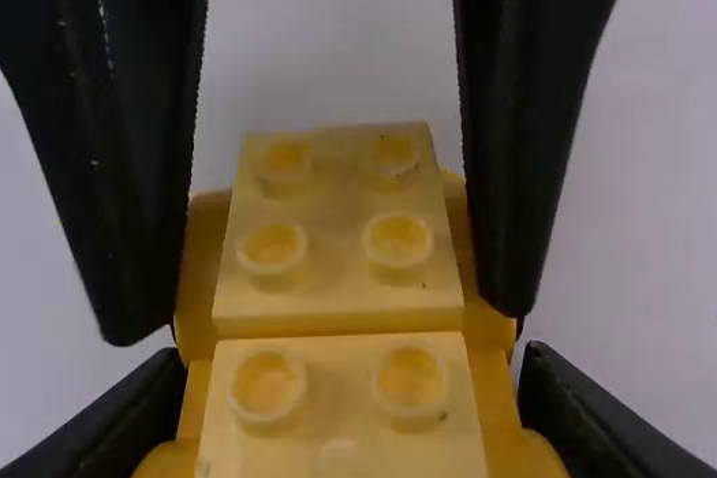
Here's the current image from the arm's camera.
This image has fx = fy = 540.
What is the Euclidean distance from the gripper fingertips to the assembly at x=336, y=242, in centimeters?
Something like 3.6 cm.
